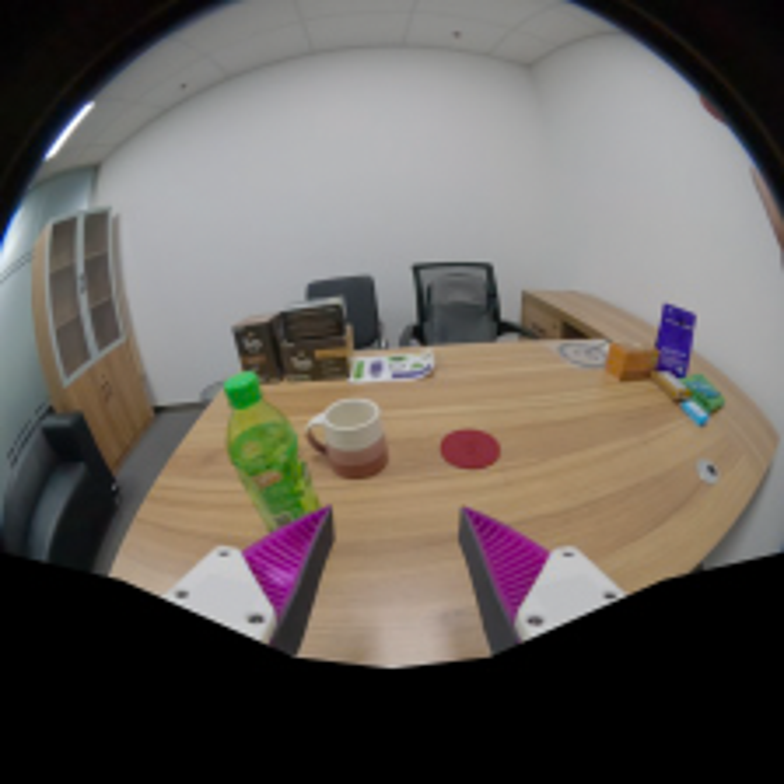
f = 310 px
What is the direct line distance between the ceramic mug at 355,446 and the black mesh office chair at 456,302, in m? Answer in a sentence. The distance from the ceramic mug at 355,446 to the black mesh office chair at 456,302 is 1.112m.
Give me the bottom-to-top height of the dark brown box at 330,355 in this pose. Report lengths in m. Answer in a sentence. In this pose, the height of the dark brown box at 330,355 is 0.083m.
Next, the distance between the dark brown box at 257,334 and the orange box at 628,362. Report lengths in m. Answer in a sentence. The dark brown box at 257,334 and the orange box at 628,362 sit about 0.834m from each other.
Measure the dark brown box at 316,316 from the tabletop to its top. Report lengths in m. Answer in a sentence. The dark brown box at 316,316 stands 0.170m high.
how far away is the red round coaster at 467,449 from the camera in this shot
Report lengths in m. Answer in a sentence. The estimated depth of the red round coaster at 467,449 from the camera is 0.426m.
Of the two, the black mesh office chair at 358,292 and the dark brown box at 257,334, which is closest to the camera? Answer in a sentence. For the black mesh office chair at 358,292 versus the dark brown box at 257,334, closer to the camera is the dark brown box.
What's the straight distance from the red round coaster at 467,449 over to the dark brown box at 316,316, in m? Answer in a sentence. The direct distance between the red round coaster at 467,449 and the dark brown box at 316,316 works out to 0.393m.
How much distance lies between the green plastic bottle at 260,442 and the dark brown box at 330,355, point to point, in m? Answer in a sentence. From the green plastic bottle at 260,442 to the dark brown box at 330,355 it is 0.428m.
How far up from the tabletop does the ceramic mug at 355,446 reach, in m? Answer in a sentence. In this pose, the height of the ceramic mug at 355,446 is 0.079m.
